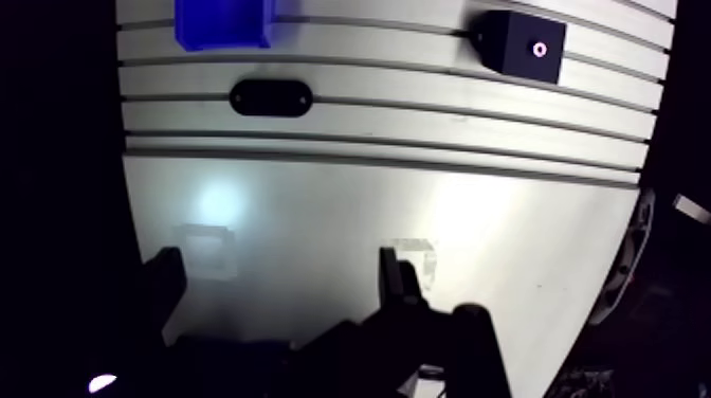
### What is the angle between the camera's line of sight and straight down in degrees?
~24 degrees

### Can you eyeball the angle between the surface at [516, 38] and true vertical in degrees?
~88 degrees

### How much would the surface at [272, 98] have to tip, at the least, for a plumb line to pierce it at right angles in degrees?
~20 degrees

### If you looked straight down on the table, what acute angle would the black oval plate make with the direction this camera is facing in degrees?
~84 degrees

